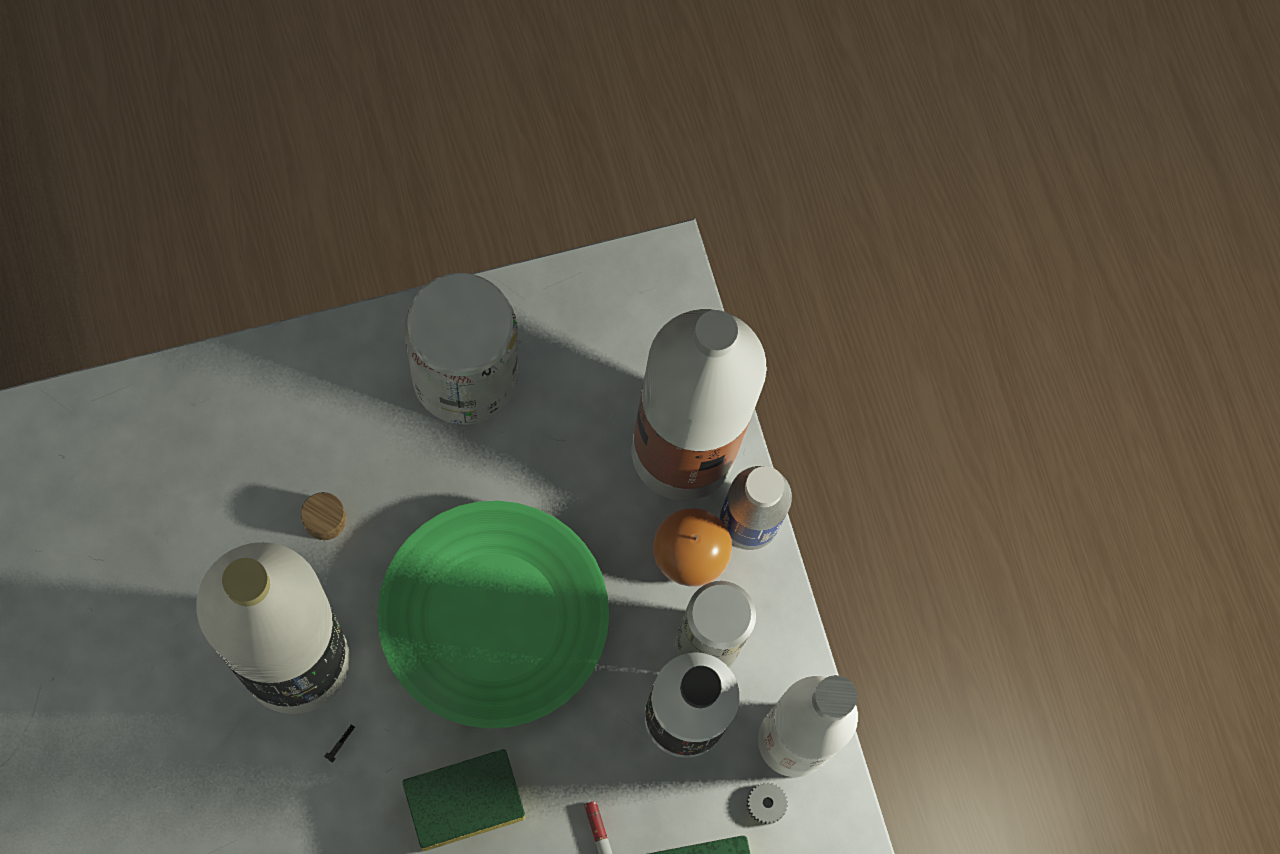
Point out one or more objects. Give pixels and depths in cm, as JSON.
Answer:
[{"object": "bottle", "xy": [691, 704], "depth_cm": 149.8}, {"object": "gear", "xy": [773, 797], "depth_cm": 162.2}]

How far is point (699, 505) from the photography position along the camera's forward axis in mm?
1699

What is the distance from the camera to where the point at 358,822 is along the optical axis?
5.281ft

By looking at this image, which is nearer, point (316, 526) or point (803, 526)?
point (316, 526)

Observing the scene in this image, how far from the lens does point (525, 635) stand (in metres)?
1.656

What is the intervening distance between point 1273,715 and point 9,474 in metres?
1.438

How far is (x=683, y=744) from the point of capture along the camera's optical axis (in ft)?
5.140

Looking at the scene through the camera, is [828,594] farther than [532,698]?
Yes

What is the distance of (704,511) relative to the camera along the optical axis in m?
1.651

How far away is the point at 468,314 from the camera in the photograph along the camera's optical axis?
5.209ft

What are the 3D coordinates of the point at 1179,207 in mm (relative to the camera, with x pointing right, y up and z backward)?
(667, 271, -2494)

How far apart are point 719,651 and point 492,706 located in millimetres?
206

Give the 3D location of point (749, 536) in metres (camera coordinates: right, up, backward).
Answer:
(0.089, -0.089, -1.646)

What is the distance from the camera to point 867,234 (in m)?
2.461

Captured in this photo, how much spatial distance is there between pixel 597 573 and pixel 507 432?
148mm

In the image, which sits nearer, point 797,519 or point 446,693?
point 446,693

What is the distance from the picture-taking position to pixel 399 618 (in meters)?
1.643

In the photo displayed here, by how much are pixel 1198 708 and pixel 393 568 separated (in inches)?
43.13
